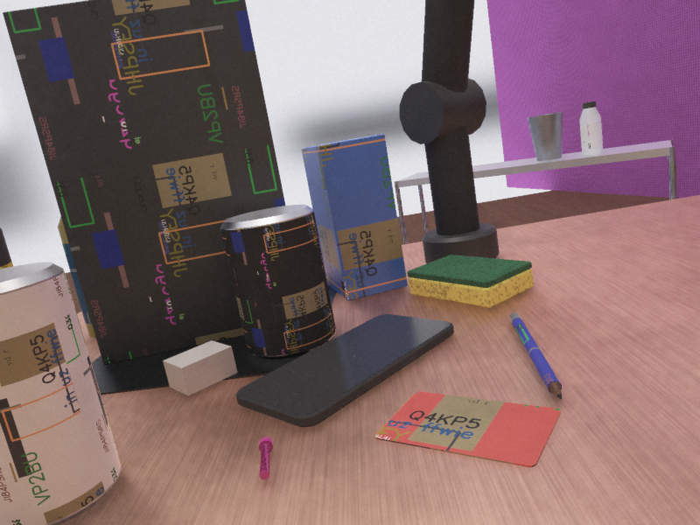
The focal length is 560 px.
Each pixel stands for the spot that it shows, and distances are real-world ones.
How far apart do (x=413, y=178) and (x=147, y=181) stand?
1.113 meters

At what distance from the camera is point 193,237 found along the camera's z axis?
0.481m

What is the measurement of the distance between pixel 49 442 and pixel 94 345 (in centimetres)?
32.0

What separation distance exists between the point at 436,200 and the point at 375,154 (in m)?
0.111

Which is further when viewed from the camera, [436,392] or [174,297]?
[174,297]

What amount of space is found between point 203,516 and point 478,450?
0.134 meters

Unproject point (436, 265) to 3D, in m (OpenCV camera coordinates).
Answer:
(0.083, 0.003, 0.540)

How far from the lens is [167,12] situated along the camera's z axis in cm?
44.4

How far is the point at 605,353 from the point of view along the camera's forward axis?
35.2 centimetres

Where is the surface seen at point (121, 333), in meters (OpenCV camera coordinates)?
(-0.200, 0.062, 0.487)

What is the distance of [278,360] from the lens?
43.2 centimetres

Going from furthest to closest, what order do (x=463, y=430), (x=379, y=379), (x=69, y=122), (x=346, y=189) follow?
1. (x=346, y=189)
2. (x=69, y=122)
3. (x=379, y=379)
4. (x=463, y=430)

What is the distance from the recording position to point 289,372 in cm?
38.8

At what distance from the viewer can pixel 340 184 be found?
53.2cm

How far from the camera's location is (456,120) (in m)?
0.577

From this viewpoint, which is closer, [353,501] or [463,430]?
[353,501]

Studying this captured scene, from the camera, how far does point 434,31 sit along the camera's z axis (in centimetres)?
55.6
